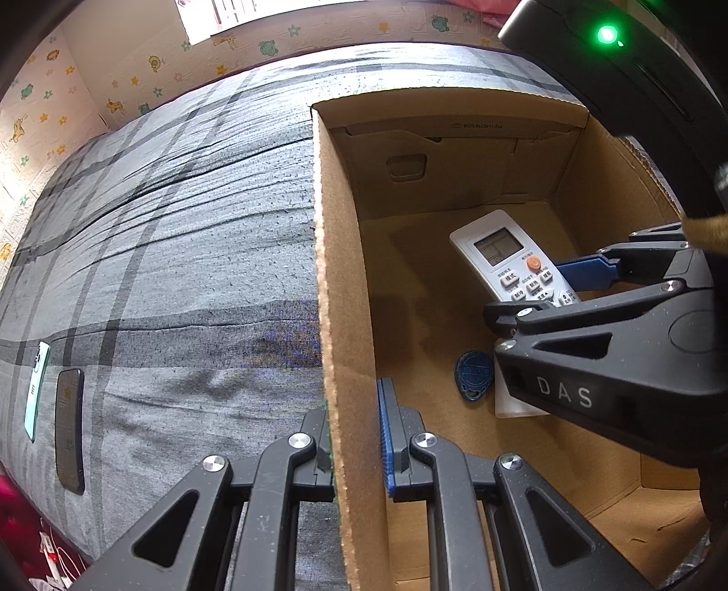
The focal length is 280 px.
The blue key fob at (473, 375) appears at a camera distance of 16.6 centimeters.
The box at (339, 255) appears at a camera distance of 10.3 centimeters.
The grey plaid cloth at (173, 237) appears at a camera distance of 27.1 centimeters.
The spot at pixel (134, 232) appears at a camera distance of 29.1 centimeters.
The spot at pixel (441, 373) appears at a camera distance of 17.4 centimeters.
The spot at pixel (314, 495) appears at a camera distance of 6.6 centimeters.
